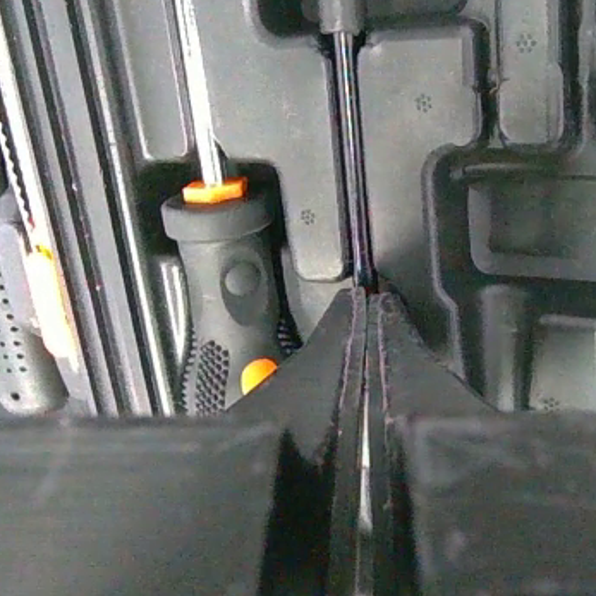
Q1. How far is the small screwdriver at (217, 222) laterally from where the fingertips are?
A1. 3.1 centimetres left

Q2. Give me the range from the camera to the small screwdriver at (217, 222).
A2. 14.0 centimetres

